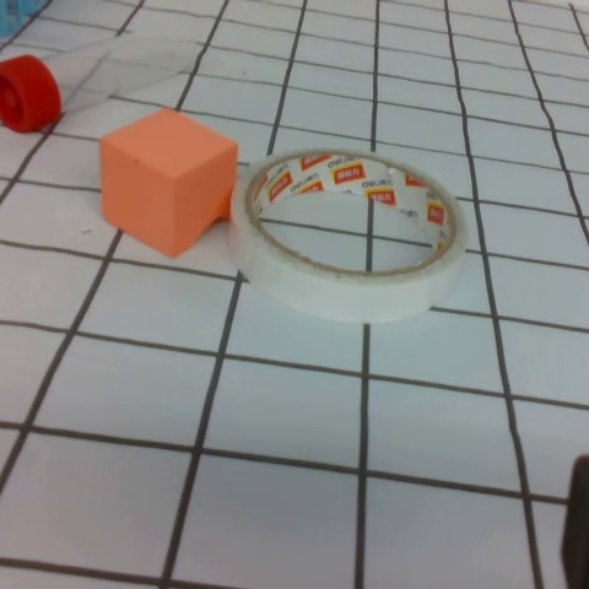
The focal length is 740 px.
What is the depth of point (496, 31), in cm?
49.6
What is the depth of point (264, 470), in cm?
21.2
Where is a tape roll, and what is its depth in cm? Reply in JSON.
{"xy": [325, 291], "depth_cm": 25.5}
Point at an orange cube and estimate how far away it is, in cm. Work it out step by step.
Pixel: (167, 166)
Edge pixels: (134, 236), (193, 121)
Size in the image = sqrt((193 - 134)^2 + (236 - 121)^2) = 129 px
Actual size: about 4.9 cm
Distance = focal length * actual size / size in the image = 740 * 4.9 / 129 = 28.1 cm
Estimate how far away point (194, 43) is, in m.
0.413
